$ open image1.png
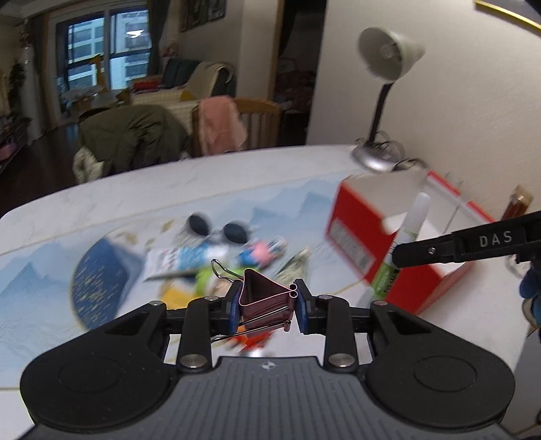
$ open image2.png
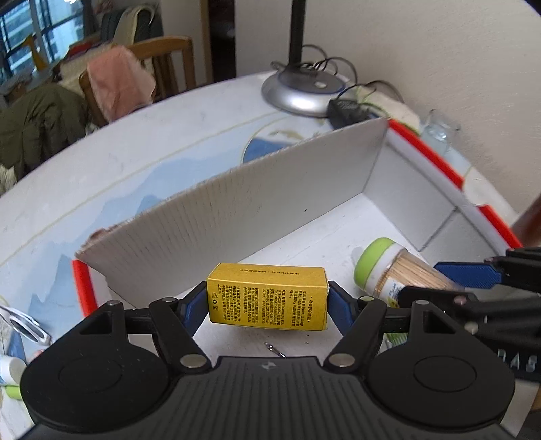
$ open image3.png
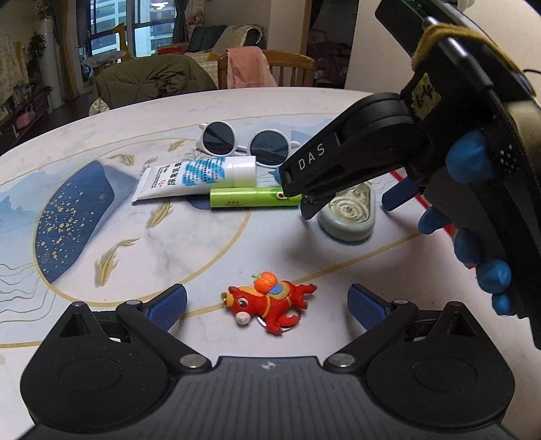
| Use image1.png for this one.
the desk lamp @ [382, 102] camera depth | 644 mm |
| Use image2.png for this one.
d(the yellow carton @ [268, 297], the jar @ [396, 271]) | 89 mm |
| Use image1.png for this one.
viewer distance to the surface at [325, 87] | 1102 mm |
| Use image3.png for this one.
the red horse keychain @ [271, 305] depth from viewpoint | 147 mm |
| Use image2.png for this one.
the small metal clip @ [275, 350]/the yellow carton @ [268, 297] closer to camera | The yellow carton |
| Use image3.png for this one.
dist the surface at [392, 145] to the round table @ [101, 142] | 391 mm |
